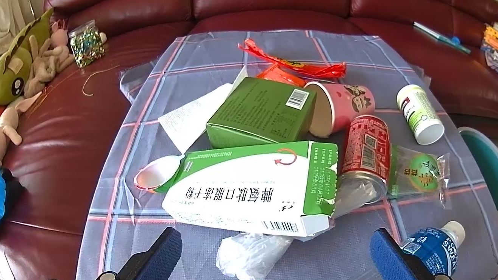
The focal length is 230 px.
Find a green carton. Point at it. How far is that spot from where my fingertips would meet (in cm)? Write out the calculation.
Where the fingertips would meet: at (273, 227), depth ≈ 13.1 cm
Green carton: at (263, 111), depth ≈ 24.2 cm
Ahead = object depth − fingertip depth = 24.2 − 13.1 = 11.1 cm
Right of the fingertips ≈ -1.1 cm
Down from the fingertips ≈ -9.4 cm
Distance = √(ahead² + right² + down²) = √(11.1² + (-1.1)² + (-9.4)²) = 14.6 cm
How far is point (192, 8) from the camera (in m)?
0.80
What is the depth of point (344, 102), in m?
0.26
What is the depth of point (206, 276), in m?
0.20
